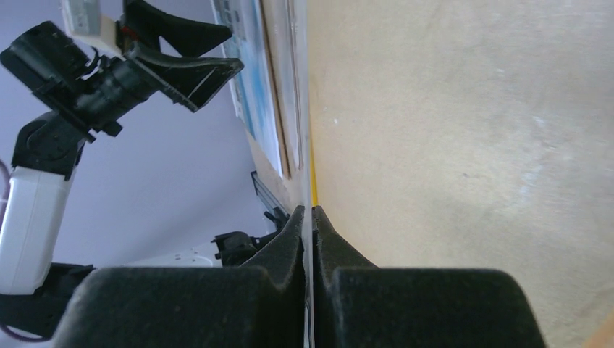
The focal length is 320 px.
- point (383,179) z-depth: 261 mm
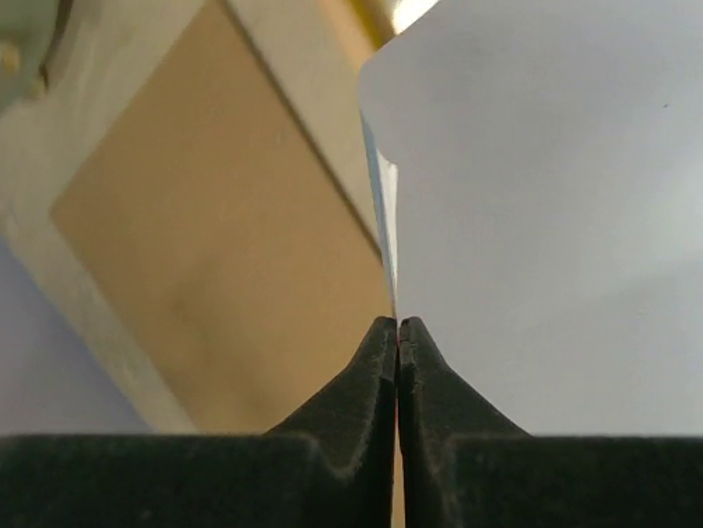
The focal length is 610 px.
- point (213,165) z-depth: 364 mm
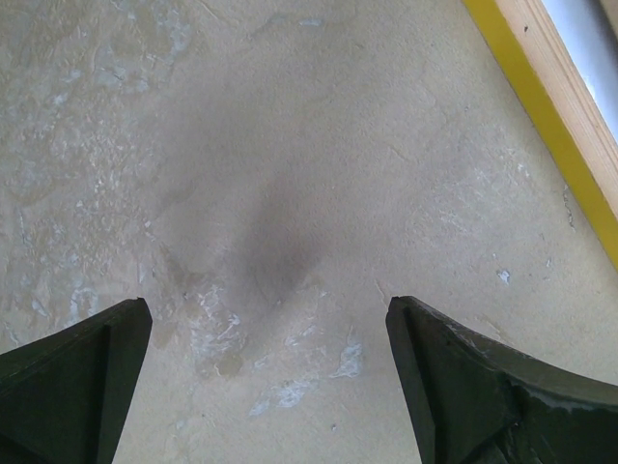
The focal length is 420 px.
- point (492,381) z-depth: 81 mm
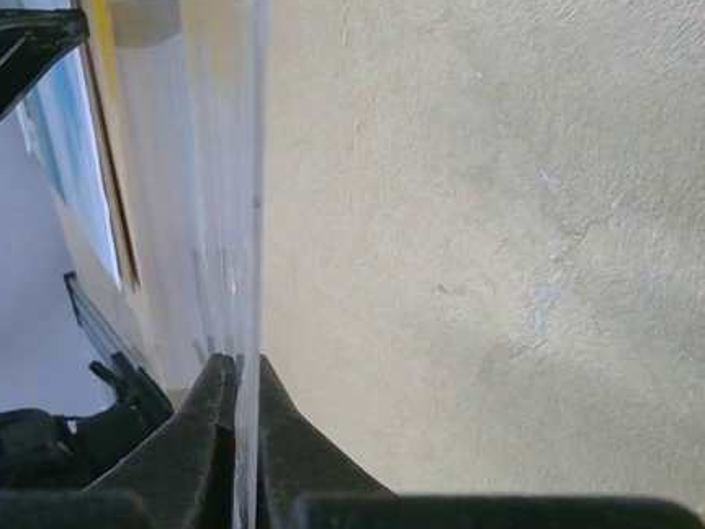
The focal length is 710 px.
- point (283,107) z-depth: 239 mm
